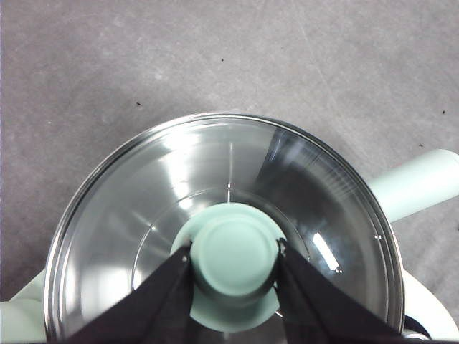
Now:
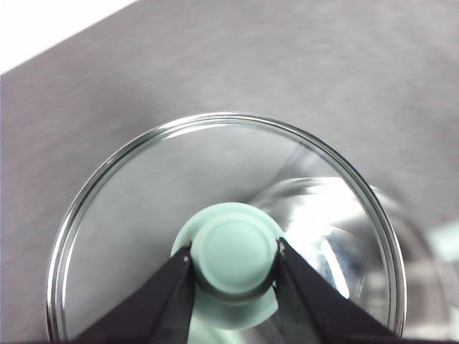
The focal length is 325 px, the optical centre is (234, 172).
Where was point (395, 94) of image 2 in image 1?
[334, 27]
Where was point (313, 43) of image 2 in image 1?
out of view
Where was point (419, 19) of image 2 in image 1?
out of view
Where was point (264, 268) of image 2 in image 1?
moved
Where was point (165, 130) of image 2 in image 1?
moved
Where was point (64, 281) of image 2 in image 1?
moved
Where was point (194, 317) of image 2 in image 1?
moved
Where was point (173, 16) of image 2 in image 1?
out of view
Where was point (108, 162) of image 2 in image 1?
moved
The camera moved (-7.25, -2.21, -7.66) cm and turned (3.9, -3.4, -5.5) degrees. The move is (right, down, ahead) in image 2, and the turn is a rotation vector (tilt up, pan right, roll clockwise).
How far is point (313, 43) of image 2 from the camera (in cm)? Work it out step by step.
Match in image 1: out of view, so can't triangulate
Depth: about 49.5 cm
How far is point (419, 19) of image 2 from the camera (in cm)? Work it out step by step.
Match in image 1: out of view, so can't triangulate
Depth: about 52.3 cm
